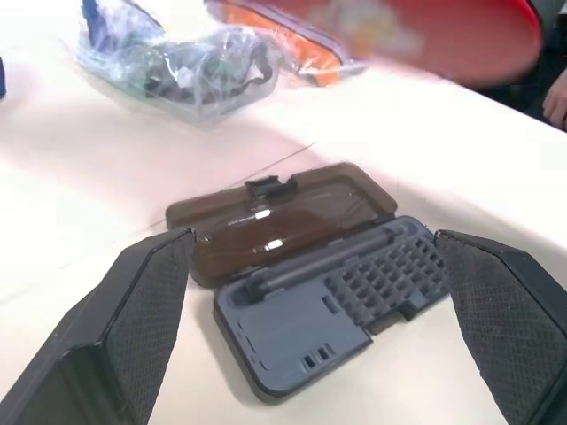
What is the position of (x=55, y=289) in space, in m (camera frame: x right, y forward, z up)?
(-0.149, 0.226, -0.050)

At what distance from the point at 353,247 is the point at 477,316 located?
0.634 ft

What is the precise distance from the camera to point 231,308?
0.224m

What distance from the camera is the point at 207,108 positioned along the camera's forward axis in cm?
40.0

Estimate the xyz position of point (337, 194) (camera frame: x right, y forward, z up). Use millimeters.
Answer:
(53, 345, 19)

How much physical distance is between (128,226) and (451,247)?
0.250 metres

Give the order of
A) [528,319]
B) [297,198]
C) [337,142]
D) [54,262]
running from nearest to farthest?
[528,319]
[54,262]
[297,198]
[337,142]

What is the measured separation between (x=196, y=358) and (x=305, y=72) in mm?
450

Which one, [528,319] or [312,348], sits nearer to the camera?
[528,319]

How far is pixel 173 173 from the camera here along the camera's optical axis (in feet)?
1.094

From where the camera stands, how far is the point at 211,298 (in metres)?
0.244

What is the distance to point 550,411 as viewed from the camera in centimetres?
6.2

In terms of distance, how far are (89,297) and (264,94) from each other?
455 mm

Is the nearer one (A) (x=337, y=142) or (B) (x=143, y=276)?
(B) (x=143, y=276)

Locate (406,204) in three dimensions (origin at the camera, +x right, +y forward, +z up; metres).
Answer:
(0.129, 0.369, 0.010)

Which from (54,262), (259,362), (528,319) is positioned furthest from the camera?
(54,262)

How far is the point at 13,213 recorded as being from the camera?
264 mm

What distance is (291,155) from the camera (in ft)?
1.296

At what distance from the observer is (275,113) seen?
45.8 cm

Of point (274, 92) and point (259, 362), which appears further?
point (274, 92)

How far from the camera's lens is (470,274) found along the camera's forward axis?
84mm

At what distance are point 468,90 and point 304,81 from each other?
14.58 inches

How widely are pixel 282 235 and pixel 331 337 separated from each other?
0.098 metres
